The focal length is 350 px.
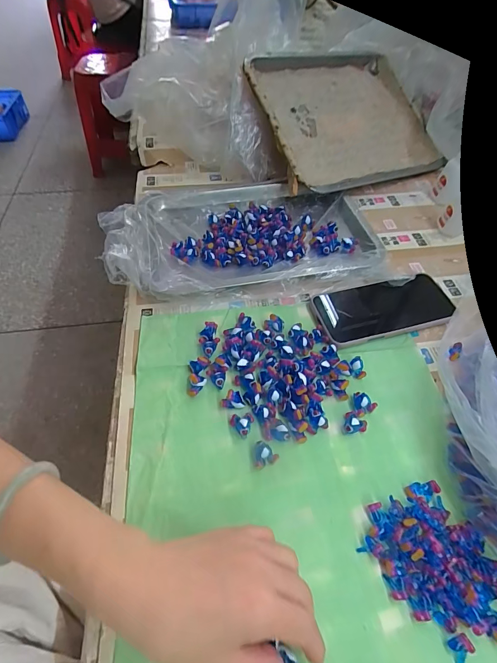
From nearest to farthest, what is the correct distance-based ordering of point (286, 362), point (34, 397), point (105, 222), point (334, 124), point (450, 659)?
point (450, 659)
point (286, 362)
point (105, 222)
point (334, 124)
point (34, 397)

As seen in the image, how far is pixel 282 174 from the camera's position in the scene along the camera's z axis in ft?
1.80

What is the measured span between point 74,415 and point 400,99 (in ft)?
3.85

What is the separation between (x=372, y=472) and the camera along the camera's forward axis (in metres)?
0.31

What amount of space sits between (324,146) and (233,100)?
0.528 ft

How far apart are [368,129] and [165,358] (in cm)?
54.2

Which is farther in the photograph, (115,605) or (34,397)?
(34,397)

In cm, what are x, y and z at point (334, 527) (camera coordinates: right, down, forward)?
(6.8, 15.6, 28.1)

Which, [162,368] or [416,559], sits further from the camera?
[162,368]

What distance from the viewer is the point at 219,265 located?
0.46m

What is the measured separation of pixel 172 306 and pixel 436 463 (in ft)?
1.02

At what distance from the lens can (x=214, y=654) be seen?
19.0 centimetres

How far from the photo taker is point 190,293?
1.327 feet

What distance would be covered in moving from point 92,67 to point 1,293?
158.1 centimetres

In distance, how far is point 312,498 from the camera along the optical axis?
293 millimetres

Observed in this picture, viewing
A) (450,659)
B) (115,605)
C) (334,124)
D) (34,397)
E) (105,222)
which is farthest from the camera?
(34,397)

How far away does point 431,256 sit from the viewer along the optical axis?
1.608 ft

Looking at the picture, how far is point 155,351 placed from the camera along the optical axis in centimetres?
37.6

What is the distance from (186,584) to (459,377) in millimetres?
302

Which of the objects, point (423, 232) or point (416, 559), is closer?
point (416, 559)

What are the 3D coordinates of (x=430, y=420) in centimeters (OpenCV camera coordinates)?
(17.5, 8.5, 34.0)

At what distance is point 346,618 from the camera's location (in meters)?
0.25

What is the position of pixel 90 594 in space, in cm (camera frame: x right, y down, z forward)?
(-8.6, 14.3, 19.3)
